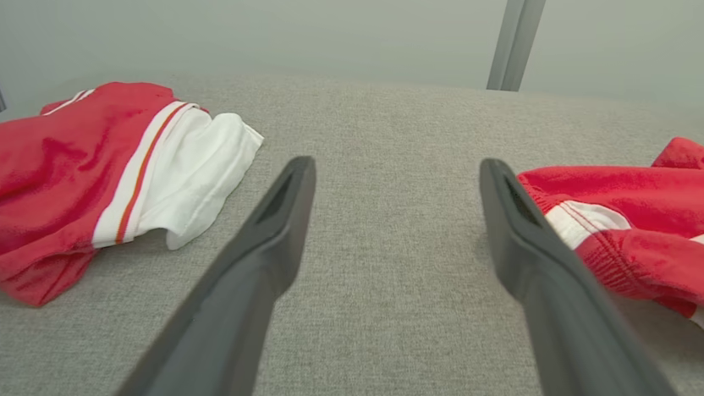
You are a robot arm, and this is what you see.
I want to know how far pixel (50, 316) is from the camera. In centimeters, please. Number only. 22.1
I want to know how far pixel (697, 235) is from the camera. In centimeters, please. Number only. 22.6
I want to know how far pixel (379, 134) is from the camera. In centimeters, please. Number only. 37.1
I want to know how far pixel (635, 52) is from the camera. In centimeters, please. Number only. 76.4
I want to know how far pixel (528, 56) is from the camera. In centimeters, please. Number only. 77.8
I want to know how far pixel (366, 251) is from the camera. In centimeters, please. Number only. 26.1
